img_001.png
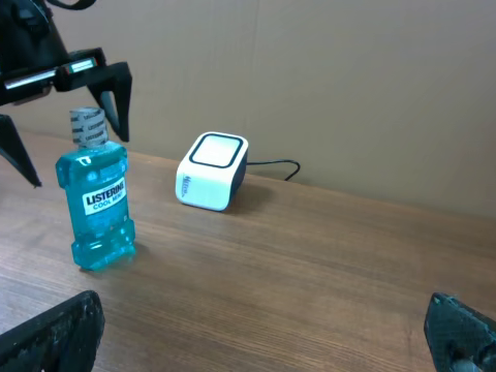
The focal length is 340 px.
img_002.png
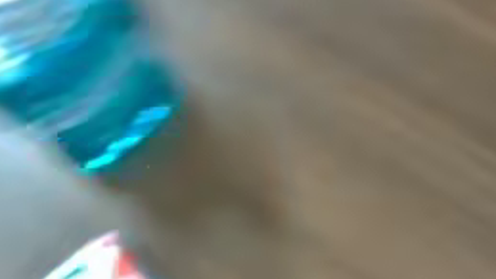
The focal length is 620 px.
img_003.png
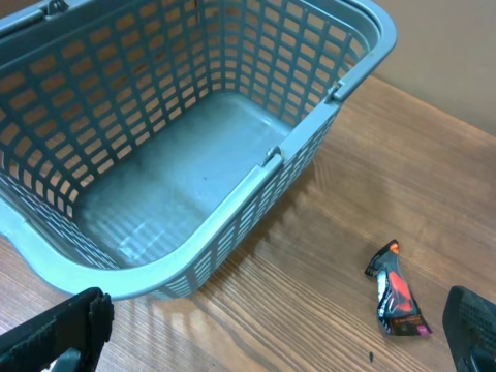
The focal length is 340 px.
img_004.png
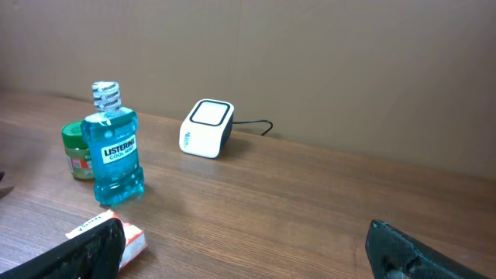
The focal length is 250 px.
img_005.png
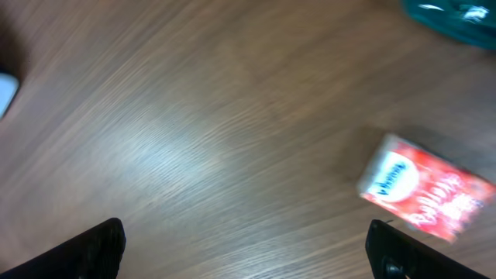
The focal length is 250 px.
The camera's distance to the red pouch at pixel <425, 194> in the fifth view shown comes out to 7 in.
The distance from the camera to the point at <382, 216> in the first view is 22 in.
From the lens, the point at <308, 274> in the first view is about 16 in away.
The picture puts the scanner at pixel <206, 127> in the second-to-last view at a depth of 20 in.
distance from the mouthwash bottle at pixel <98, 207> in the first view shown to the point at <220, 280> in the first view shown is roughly 6 in
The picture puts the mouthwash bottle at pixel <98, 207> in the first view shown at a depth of 14 in.
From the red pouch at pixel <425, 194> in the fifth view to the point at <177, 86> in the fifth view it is 9 in.
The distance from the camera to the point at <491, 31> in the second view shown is 14 in.
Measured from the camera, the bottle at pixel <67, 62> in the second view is 9 in away.
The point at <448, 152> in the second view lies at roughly 14 in from the camera.
